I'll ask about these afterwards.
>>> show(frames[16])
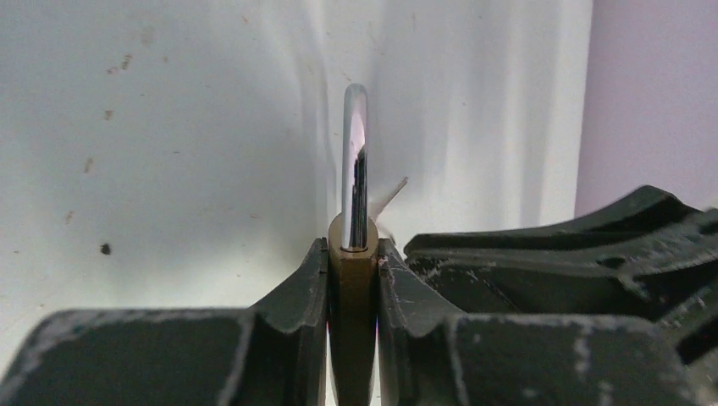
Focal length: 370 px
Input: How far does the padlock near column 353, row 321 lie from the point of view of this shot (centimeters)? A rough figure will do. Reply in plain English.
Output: Depth: 11 cm.
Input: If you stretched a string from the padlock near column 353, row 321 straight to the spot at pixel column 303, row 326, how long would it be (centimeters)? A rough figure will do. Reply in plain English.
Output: Approximately 5 cm.
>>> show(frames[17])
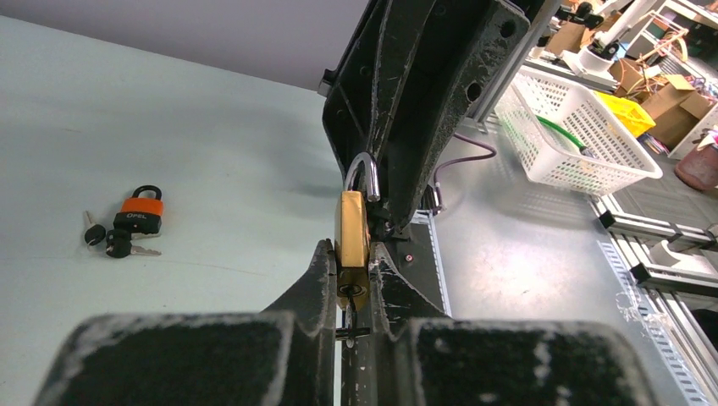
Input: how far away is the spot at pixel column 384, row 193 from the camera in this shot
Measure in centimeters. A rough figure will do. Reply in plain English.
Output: The camera is 20 cm from the spot at pixel column 384, row 193.
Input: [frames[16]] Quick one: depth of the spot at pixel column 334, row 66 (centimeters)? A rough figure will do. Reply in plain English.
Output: The spot at pixel column 334, row 66 sits about 17 cm away.
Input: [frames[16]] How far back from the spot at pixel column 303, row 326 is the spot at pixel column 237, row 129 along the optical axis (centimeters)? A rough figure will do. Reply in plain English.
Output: It's 7 cm deeper.
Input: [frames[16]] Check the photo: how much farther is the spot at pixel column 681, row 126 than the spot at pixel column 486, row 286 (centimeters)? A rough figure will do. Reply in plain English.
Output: Approximately 38 cm.
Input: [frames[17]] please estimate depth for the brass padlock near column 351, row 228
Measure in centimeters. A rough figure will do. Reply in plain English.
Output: I'd estimate 12 cm.
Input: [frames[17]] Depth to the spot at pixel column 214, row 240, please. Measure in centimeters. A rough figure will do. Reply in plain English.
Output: It's 45 cm away.
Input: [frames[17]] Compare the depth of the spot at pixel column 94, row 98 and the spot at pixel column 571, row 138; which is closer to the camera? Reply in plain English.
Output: The spot at pixel column 94, row 98 sits closer.
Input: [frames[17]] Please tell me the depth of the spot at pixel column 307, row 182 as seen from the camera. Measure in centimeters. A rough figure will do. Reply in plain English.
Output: 56 cm.
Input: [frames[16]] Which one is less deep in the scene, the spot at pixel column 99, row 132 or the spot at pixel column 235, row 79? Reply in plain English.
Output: The spot at pixel column 99, row 132.
